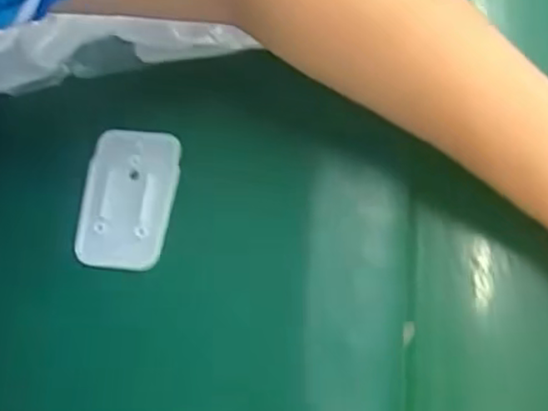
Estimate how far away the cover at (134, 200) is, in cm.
33.4
